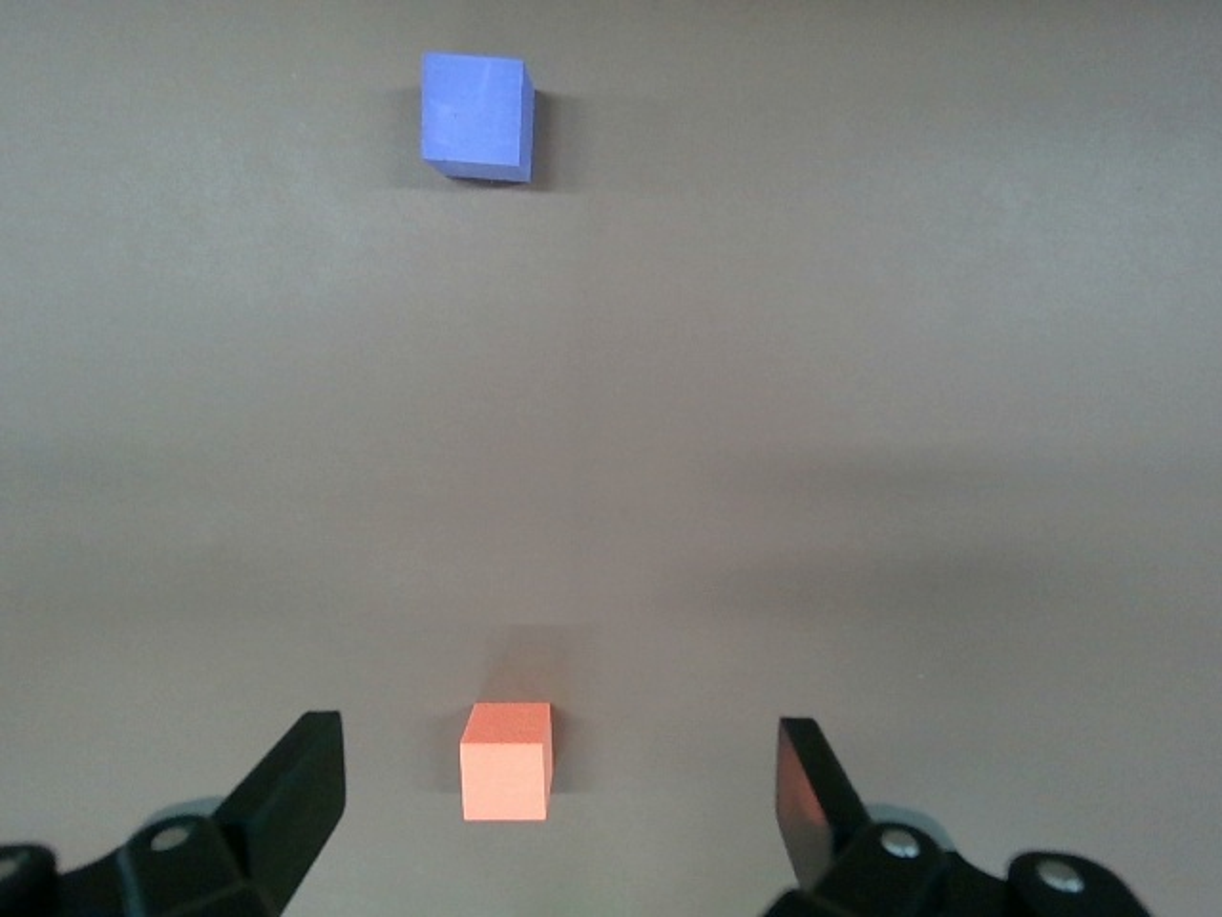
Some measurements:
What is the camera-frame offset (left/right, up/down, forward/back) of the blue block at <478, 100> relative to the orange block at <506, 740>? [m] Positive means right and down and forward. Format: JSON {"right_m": -0.003, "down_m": -0.418, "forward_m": -0.097}
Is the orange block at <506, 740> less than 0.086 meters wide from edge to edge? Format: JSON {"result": true}
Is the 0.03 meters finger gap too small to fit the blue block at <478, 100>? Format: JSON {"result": true}
